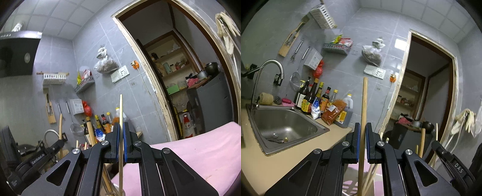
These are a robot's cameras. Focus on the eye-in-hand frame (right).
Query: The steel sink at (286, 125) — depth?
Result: About 46.1 cm
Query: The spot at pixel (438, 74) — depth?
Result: About 128.1 cm
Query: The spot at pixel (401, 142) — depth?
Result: About 100.4 cm
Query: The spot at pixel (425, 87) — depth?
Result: About 173.4 cm
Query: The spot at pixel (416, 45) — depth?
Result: About 127.9 cm
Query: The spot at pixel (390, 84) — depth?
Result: About 72.3 cm
